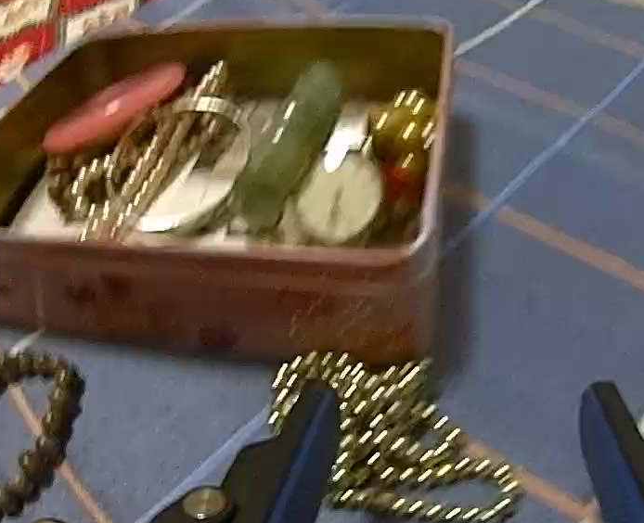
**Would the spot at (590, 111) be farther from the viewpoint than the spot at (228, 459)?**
Yes.

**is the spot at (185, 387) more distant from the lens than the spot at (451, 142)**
No.

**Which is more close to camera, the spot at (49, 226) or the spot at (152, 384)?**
The nearer one is the spot at (152, 384).

